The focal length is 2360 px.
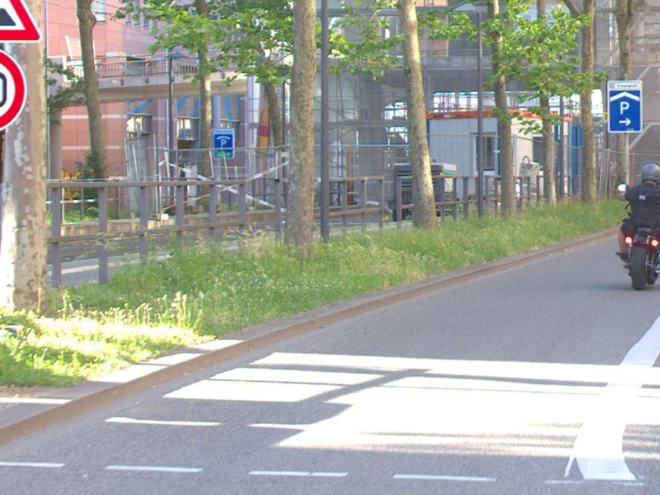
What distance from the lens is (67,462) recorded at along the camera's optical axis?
1224 cm

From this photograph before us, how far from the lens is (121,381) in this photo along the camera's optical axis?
15.8 metres

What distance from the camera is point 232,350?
723 inches

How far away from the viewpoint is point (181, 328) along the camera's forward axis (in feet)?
63.7

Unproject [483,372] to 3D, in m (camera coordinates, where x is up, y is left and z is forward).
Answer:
(-0.93, -1.15, 17.70)

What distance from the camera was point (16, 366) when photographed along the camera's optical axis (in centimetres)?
1562

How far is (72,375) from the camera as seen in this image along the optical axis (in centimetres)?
1563

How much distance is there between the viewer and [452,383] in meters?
16.8

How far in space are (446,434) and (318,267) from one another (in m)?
14.7

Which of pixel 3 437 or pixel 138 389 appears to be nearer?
pixel 3 437

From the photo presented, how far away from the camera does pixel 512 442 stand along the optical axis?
13239mm

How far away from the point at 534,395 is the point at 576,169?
5195 centimetres

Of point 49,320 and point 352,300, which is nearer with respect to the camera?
point 49,320

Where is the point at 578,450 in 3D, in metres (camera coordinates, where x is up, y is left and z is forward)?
(-1.10, -1.35, 12.86)

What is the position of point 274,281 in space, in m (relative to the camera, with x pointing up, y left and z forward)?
(-0.35, 0.57, 24.32)

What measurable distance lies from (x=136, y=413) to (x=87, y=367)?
5.45ft

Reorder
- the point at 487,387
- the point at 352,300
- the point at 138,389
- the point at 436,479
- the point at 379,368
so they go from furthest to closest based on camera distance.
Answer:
the point at 352,300
the point at 379,368
the point at 487,387
the point at 138,389
the point at 436,479

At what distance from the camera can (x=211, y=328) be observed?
1927 centimetres

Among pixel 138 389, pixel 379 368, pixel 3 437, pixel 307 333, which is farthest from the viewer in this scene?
pixel 307 333

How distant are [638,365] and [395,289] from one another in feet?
27.2

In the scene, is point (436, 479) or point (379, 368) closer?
point (436, 479)

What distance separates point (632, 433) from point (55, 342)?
16.4 feet

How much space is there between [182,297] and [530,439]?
9.63m
